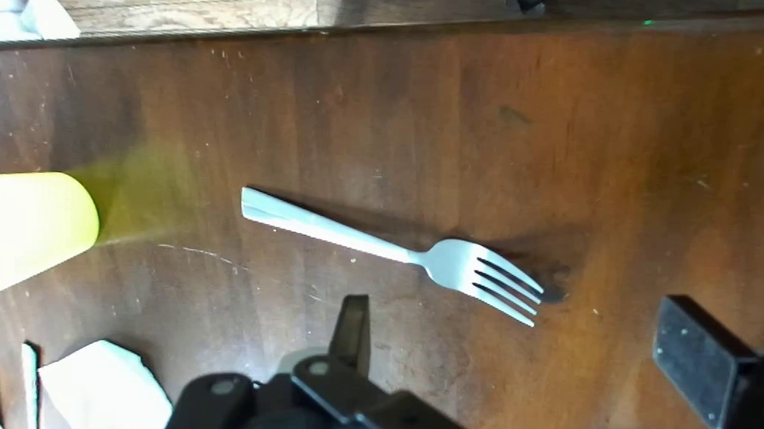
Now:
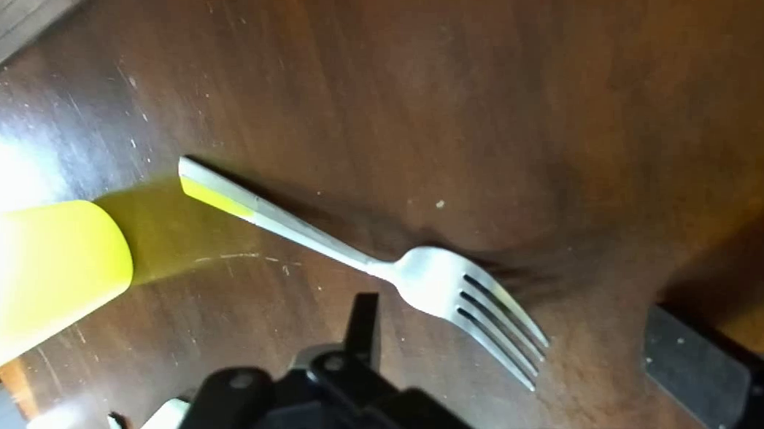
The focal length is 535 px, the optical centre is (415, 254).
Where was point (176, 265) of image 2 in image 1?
[140, 242]
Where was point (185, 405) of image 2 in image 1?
[114, 347]
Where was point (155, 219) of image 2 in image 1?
[131, 206]
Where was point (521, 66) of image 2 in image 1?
[414, 203]
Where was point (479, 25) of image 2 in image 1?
[396, 174]
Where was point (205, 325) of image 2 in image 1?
[152, 290]
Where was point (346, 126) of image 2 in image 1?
[304, 196]
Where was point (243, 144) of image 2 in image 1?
[226, 182]
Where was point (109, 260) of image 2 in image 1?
[82, 227]
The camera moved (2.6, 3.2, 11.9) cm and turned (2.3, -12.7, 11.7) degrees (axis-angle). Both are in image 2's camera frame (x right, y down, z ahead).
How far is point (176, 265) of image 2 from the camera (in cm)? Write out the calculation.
Same point in image 1: (140, 242)
Lens distortion: small
Corrected for the turn = (140, 242) rotated by (-2.3, 12.7, -11.7) degrees = (281, 304)
Shift in x = 281 - 176 = 105 px
Pixels from centre = 281 - 415 = -134 px
Depth = (focal length * move right - pixels from centre * move ahead) / shift = (535 * 2.6 - (-134) * 11.9) / 105 = (1391 - (-1594.6)) / 105 = 2985.6 / 105 = 28.4 cm
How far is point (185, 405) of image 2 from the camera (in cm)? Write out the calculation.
Same point in image 1: (114, 347)
Lens distortion: small
Corrected for the turn = (114, 347) rotated by (-2.3, 12.7, -11.7) degrees = (277, 403)
Shift in x = 277 - 185 = 92 px
Pixels from centre = 277 - 415 = -138 px
Depth = (focal length * move right - pixels from centre * move ahead) / shift = (535 * 2.6 - (-138) * 11.9) / 92 = (1391 - (-1642.2)) / 92 = 3033.2 / 92 = 33.0 cm
